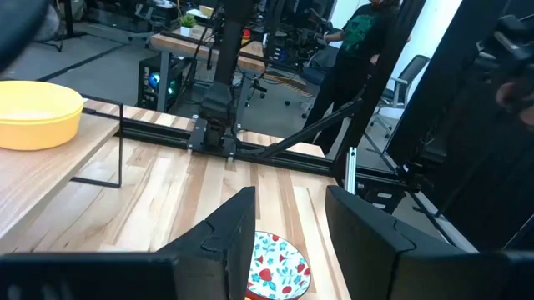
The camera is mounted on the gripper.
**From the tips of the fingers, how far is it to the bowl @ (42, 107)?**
about 419 mm

